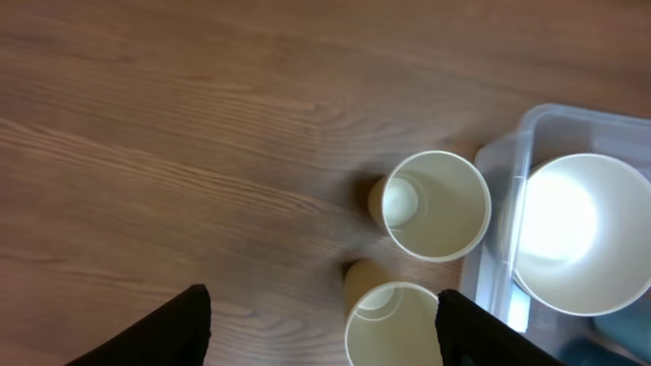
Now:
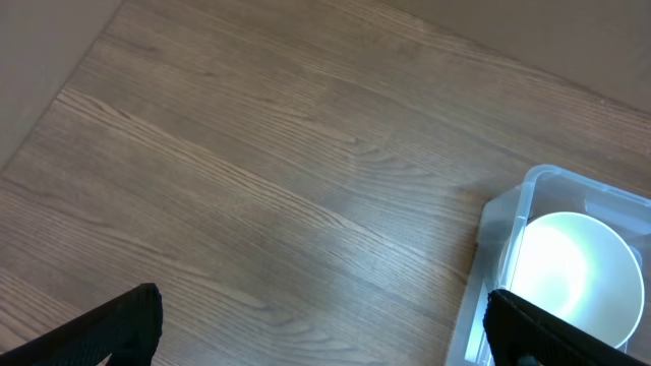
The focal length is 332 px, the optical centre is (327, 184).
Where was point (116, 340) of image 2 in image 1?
on the gripper
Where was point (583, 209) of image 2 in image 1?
[591, 145]
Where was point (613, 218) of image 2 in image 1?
[628, 149]
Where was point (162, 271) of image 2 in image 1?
[132, 298]
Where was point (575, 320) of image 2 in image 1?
[588, 267]
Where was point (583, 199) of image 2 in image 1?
[591, 134]
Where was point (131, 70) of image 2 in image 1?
[29, 72]
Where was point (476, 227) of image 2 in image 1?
hidden
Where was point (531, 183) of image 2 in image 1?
[529, 131]
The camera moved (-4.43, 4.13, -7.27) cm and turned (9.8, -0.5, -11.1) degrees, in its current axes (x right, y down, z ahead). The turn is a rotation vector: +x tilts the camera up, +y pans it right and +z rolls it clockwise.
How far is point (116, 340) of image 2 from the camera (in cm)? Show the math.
Same point in image 1: it moves with the camera, so can't triangulate
Depth by eye ≈ 7.6 cm
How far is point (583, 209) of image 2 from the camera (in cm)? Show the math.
Same point in image 1: (591, 145)
Lens distortion: small
Without the rotation = (591, 145) rotated by (-9.8, 0.5, 11.1) degrees = (595, 254)
Parallax in y = 254 − 209 = 45 px
Pixels from centre = 254 − 184 = 70 px
Depth = (focal length × move down − pixels from centre × move ahead) ÷ parallax = (332 × 4.13 − 70 × (-7.27)) ÷ 45 = (1371.16 − (-508.9)) ÷ 45 = 1880.06 ÷ 45 = 41.8 cm
